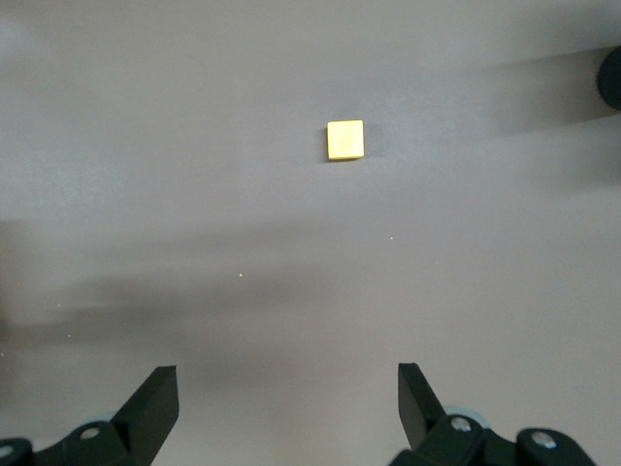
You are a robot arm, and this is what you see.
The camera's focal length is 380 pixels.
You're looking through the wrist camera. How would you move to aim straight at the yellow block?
59 millimetres right; 150 millimetres up

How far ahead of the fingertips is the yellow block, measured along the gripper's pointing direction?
around 369 millimetres

